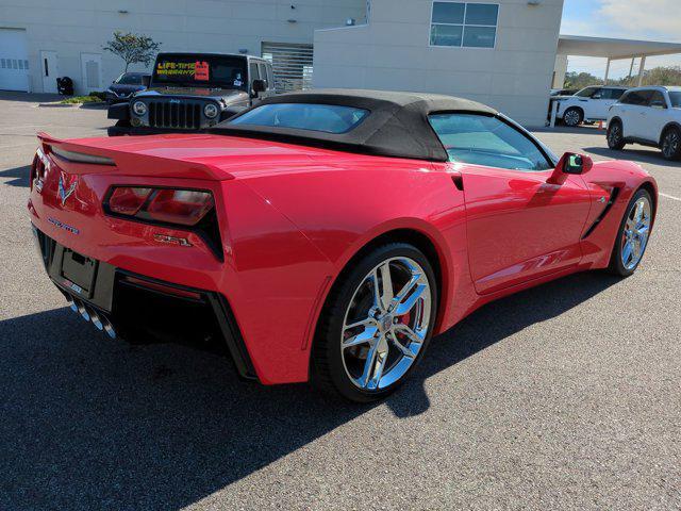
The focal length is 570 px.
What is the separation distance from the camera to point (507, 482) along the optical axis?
6.93 feet

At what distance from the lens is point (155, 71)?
8.95 metres

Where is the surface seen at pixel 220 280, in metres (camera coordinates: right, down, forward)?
(-0.41, 0.09, 1.94)

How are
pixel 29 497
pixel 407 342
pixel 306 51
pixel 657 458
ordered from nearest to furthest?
1. pixel 29 497
2. pixel 657 458
3. pixel 407 342
4. pixel 306 51

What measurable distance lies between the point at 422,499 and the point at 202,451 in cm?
85

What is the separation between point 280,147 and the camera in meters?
2.64

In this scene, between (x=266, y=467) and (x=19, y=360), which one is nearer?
(x=266, y=467)

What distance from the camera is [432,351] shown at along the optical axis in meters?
3.18

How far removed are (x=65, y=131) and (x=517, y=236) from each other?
14.6 metres

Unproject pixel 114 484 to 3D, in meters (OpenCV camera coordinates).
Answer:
(-0.79, 0.80, 1.99)

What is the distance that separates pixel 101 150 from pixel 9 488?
49.8 inches

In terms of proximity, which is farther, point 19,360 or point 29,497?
point 19,360

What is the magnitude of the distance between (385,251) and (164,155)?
958mm

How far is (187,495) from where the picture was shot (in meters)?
1.96

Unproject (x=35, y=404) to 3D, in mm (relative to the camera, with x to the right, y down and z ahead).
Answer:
(-1309, 637, 2445)

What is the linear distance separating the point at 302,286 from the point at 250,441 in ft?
2.25

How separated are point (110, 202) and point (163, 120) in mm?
5809

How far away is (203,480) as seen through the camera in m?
2.04

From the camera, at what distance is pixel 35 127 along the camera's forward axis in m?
15.3

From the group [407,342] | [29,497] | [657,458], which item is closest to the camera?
[29,497]

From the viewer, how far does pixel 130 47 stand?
3183 centimetres

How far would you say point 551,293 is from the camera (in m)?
4.20

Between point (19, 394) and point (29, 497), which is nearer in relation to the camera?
point (29, 497)
